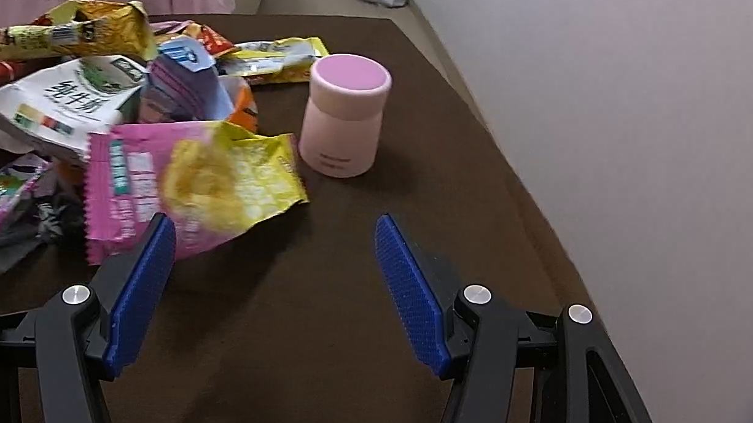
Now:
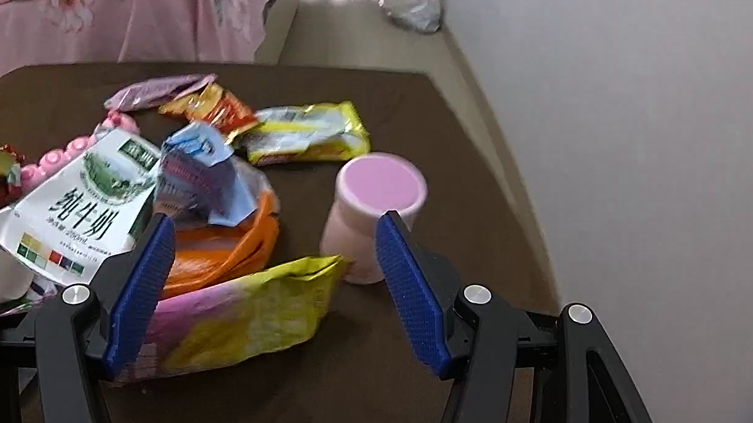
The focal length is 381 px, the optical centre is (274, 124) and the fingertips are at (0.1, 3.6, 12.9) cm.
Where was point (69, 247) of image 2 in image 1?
[62, 113]
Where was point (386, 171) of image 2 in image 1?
[354, 62]
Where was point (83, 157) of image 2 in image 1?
[77, 61]
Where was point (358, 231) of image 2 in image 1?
[330, 114]
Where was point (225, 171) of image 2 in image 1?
[207, 80]
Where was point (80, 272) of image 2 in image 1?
[70, 134]
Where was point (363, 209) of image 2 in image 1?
[335, 87]
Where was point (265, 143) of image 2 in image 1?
[241, 67]
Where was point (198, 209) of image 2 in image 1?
[181, 116]
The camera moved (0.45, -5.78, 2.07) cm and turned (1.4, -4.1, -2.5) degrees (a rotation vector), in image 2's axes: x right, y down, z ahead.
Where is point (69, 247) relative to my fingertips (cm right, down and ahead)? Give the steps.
Same point in image 1: (62, 113)
Lens distortion: too large to triangulate
Estimated depth ≈ 14.1 cm
Right of the camera ≈ -8.9 cm
Down from the camera ≈ 5.3 cm
From the fingertips = (right, down, depth) − fingertips = (-8.9, 5.3, 14.1) − (0.1, 3.6, 12.9) = (-9.0, 1.7, 1.2) cm
Between the fingers? no
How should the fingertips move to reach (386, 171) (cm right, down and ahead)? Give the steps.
Same point in image 1: (354, 62)
Lens distortion: small
Without the rotation = (354, 62) rotated by (-1.4, 4.1, 2.5) degrees = (385, 75)
Disparity in y = 75 − 171 = -96 px
Pixels from centre = 75 − 124 = -49 px
Depth = (focal length × move down − pixels from centre × move ahead) / disparity = (381 × (-5.78) − (-49) × 2.07) / (-96) = (-2202.18 − (-101.43)) / (-96) = -2100.75 / (-96) = 21.9 cm
Right of the camera ≈ 6.6 cm
Down from the camera ≈ 2.8 cm
From the fingertips = (right, down, depth) − fingertips = (6.6, 2.8, 21.9) − (0.1, 3.6, 12.9) = (6.5, -0.8, 9.0) cm
Between the fingers? no
